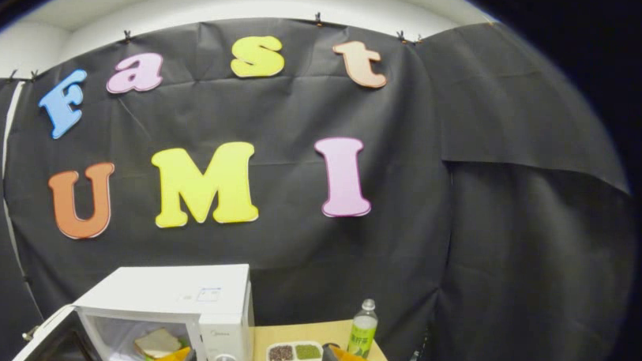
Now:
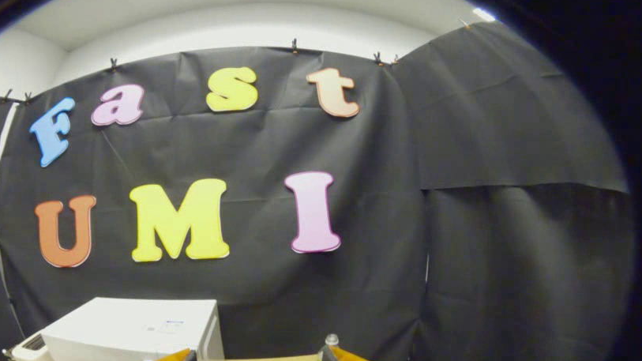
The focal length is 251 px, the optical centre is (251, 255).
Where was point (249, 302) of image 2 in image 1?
[279, 267]
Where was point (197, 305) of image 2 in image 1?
[232, 270]
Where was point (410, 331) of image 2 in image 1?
[430, 300]
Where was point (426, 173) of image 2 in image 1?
[450, 145]
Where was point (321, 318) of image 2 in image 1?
[350, 284]
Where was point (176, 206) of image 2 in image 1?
[202, 169]
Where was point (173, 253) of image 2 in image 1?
[199, 218]
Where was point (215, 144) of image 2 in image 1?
[241, 109]
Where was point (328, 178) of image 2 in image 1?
[358, 144]
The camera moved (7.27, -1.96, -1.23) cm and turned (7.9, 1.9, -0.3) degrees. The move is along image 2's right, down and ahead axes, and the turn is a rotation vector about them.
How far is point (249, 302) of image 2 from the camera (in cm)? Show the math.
Match in image 1: (279, 267)
Lens distortion: too large to triangulate
Depth ≈ 86.8 cm
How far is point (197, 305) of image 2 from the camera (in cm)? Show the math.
Match in image 1: (232, 270)
Lens distortion: too large to triangulate
Depth ≈ 69.3 cm
